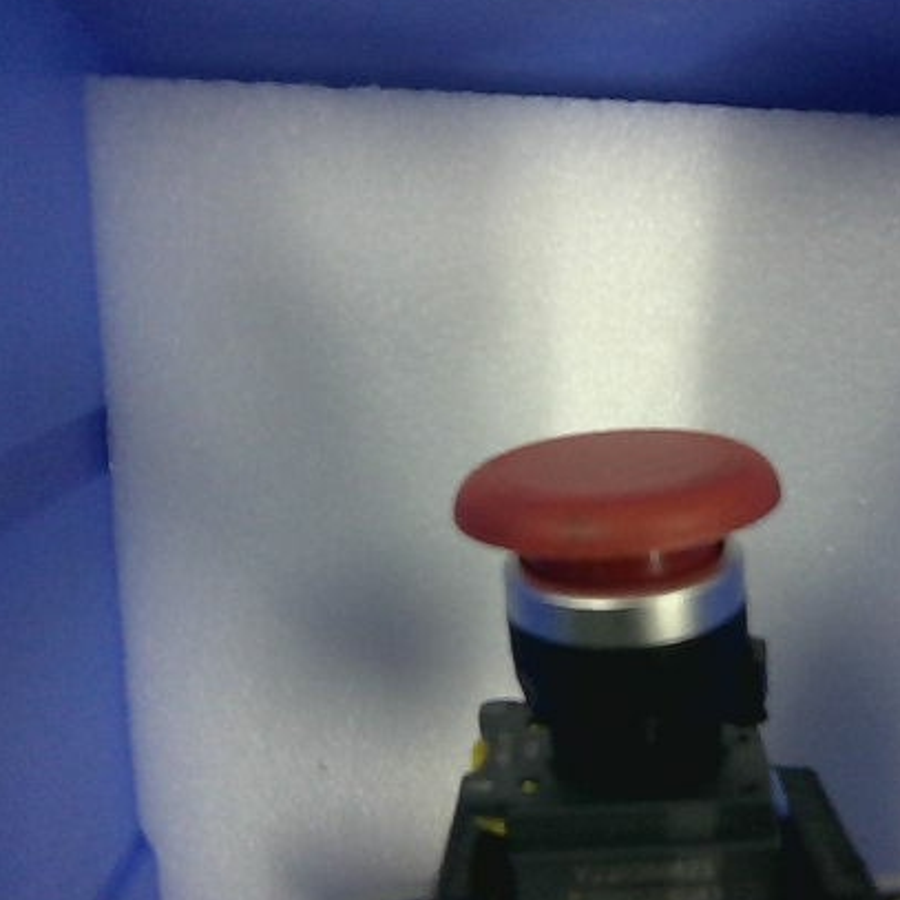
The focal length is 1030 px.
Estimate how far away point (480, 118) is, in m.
0.17
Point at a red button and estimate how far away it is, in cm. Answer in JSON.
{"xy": [633, 507], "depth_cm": 12.3}
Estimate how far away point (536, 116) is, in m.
0.17
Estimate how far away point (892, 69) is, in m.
0.16
